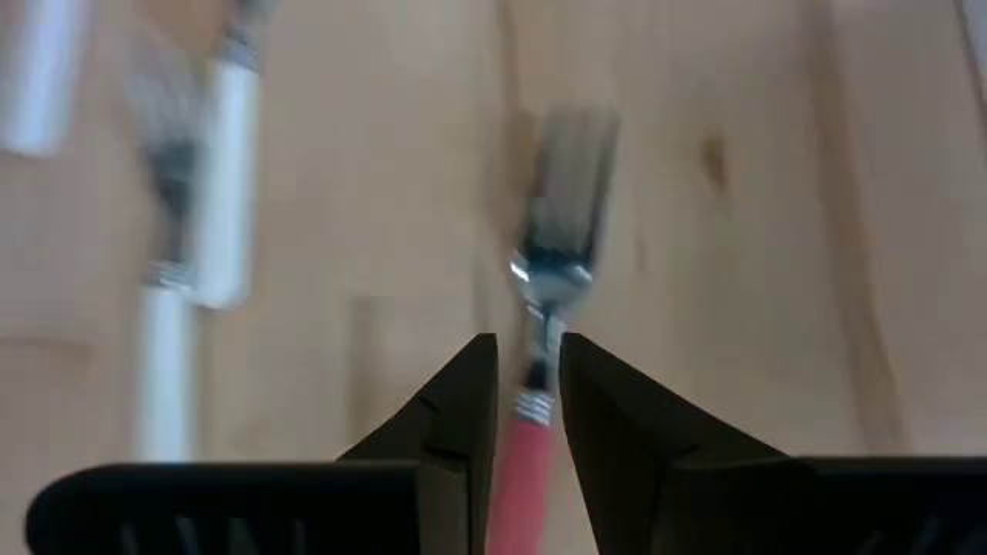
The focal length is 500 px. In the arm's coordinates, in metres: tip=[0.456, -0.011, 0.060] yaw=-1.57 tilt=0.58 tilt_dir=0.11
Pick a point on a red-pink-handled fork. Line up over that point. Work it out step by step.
Red-pink-handled fork: at (532, 293)
Where the gripper would land: (535, 365)
Gap right in the image ≈ 0.000 m
Gap up in the image ≈ 0.023 m
Image right, in the arm's axes = (cos(yaw), sin(yaw)) = (cos(-1.57), sin(-1.57)) = (0.001, -1.000)
Image up, in the arm's axes = (-sin(yaw), cos(yaw)) = (1.000, 0.001)
Move = gap right × image right + gap up × image up = 0.000 × (0.001, -1.000) + 0.023 × (1.000, 0.001) = (0.023, 0.000) m
Target = tip + move = (0.456, -0.011) + (0.023, 0.000) = (0.479, -0.011) m
Length of the move = √(0.023² + 0.000²) = 0.023 m
Lined up before moving (within 0.02 m)? 0.023 ≥ 0.02, so no
